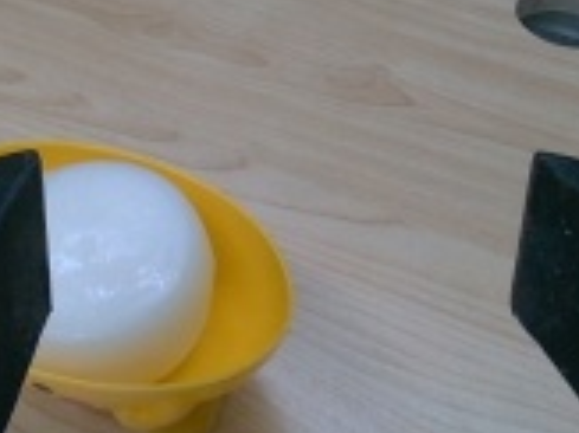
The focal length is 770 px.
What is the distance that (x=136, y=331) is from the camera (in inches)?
7.78

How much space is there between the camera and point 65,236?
0.21 meters

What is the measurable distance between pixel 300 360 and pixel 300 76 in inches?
5.49

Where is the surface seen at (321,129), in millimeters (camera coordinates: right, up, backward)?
(13, 36, -323)

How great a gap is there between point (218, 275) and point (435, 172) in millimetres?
117

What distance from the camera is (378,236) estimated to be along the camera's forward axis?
289mm

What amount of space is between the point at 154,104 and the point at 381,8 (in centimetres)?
12.3

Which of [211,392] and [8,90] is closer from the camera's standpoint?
[211,392]

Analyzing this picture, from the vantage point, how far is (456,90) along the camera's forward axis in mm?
337

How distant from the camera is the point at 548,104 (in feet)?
1.09

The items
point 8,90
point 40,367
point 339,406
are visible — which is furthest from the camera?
point 8,90

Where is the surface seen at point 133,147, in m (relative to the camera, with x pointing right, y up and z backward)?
(-0.065, 0.029, -0.316)

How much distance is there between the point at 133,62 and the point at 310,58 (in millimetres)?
82

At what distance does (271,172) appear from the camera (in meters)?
0.31

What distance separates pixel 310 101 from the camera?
0.33m

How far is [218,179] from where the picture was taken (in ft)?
1.00

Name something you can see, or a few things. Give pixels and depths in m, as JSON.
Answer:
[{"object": "ball", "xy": [126, 267], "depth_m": 0.201}, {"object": "bowl", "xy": [250, 285], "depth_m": 0.221}]

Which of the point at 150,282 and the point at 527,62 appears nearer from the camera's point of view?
the point at 150,282
